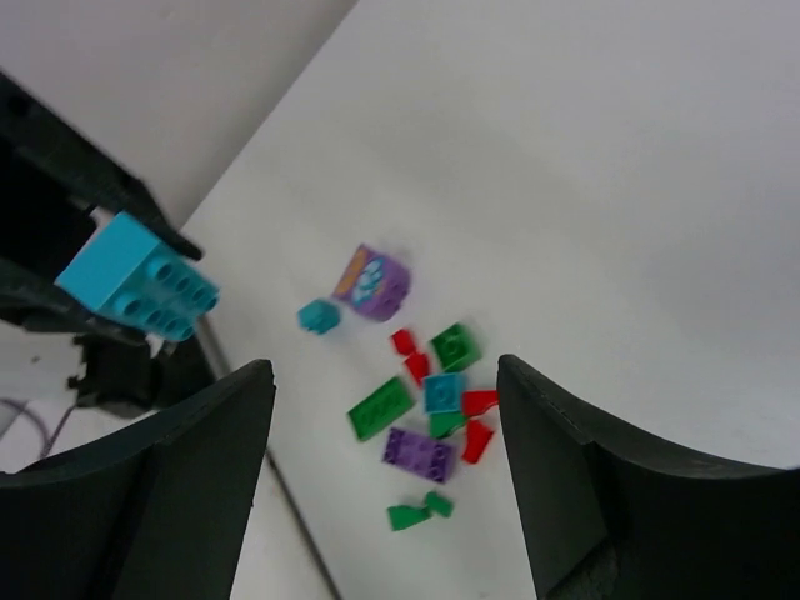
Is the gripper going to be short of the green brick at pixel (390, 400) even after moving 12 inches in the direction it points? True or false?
false
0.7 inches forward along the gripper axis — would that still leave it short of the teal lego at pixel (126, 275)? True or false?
true
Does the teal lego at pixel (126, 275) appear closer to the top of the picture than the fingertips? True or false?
true
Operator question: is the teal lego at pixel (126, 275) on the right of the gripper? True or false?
false
